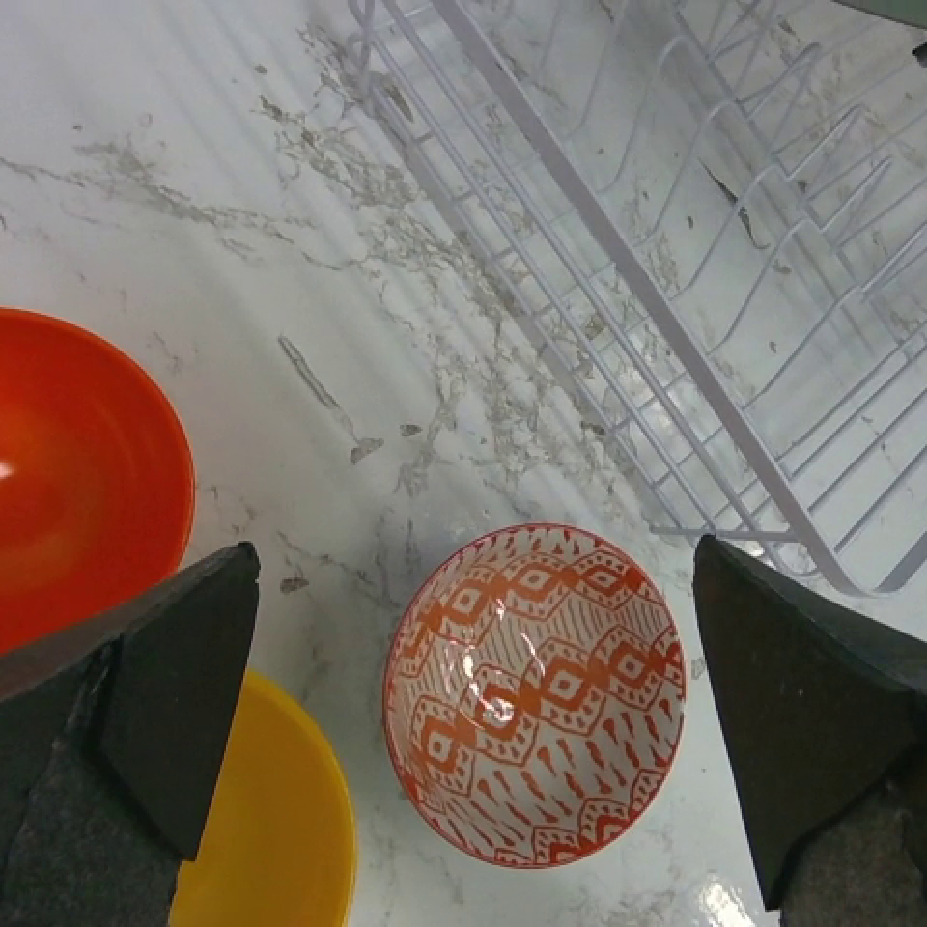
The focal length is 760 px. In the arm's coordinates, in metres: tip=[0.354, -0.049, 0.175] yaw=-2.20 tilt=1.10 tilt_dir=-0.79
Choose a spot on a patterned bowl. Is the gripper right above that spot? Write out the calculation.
Patterned bowl: at (537, 671)
Spot straight below the gripper: (355, 589)
Gap right in the picture ≈ 0.076 m
Gap up in the picture ≈ -0.033 m
Picture right, in the arm's axes = (cos(yaw), sin(yaw)) = (cos(-2.20), sin(-2.20)) = (-0.589, -0.808)
Picture up, in the arm's axes = (-sin(yaw), cos(yaw)) = (0.808, -0.589)
Move = gap right × picture right + gap up × picture up = 0.076 × (-0.589, -0.808) + (-0.033) × (0.808, -0.589) = (-0.071, -0.042) m
Goal = tip + move = (0.354, -0.049) + (-0.071, -0.042) = (0.283, -0.091) m
Length of the move = √((-0.071)² + (-0.042)²) = 0.082 m
Lined up (within 0.02 m)? 0.082 ≥ 0.02, so no
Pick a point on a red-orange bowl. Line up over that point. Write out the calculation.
Red-orange bowl: at (28, 491)
Spot straight below the gripper: (355, 589)
Gap right in the picture ≈ -0.113 m
Gap up in the picture ≈ 0.030 m
Picture right, in the arm's axes = (cos(yaw), sin(yaw)) = (cos(-2.20), sin(-2.20)) = (-0.589, -0.808)
Picture up, in the arm's axes = (-sin(yaw), cos(yaw)) = (0.808, -0.589)
Move = gap right × picture right + gap up × picture up = -0.113 × (-0.589, -0.808) + 0.030 × (0.808, -0.589) = (0.091, 0.074) m
Goal = tip + move = (0.354, -0.049) + (0.091, 0.074) = (0.445, 0.025) m
Length of the move = √(0.091² + 0.074²) = 0.117 m
Lined up before moving (within 0.02 m)? 0.117 ≥ 0.02, so no
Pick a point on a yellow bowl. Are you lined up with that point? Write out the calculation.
Yellow bowl: at (275, 860)
Spot straight below the gripper: (355, 589)
Gap right in the picture ≈ -0.029 m
Gap up in the picture ≈ -0.086 m
Picture right, in the arm's axes = (cos(yaw), sin(yaw)) = (cos(-2.20), sin(-2.20)) = (-0.589, -0.808)
Picture up, in the arm's axes = (-sin(yaw), cos(yaw)) = (0.808, -0.589)
Move = gap right × picture right + gap up × picture up = -0.029 × (-0.589, -0.808) + (-0.086) × (0.808, -0.589) = (-0.052, 0.074) m
Goal = tip + move = (0.354, -0.049) + (-0.052, 0.074) = (0.302, 0.025) m
Length of the move = √((-0.052)² + 0.074²) = 0.090 m
Lined up (within 0.02 m)? 0.090 ≥ 0.02, so no
